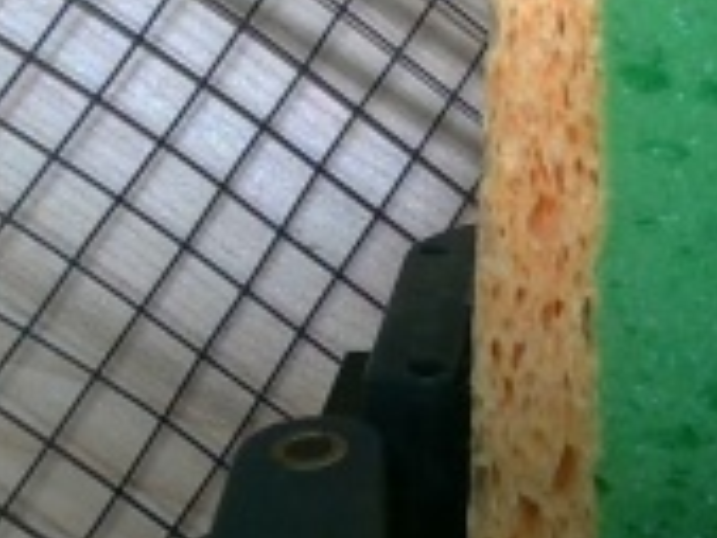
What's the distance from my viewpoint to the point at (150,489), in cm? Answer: 16.4cm
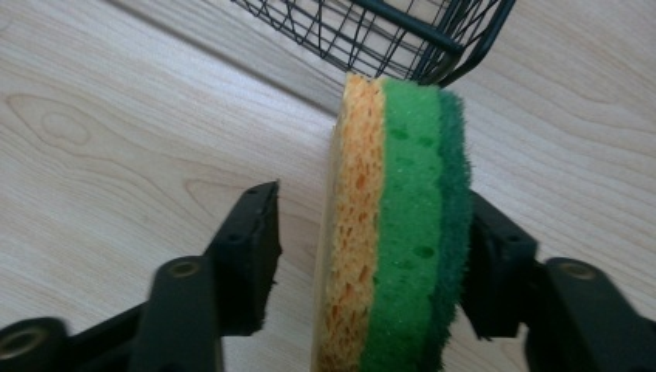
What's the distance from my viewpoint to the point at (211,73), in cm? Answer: 16.4cm
